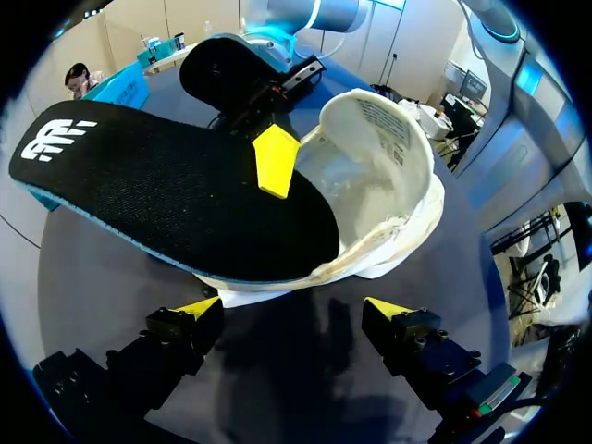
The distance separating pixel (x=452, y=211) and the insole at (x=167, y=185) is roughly 35.8 centimetres.
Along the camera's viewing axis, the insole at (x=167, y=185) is 6.5 centimetres out.
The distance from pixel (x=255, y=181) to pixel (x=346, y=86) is 46.9 centimetres.
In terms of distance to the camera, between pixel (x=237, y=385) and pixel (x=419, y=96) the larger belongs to pixel (x=419, y=96).
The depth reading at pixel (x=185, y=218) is 6.7 centimetres.
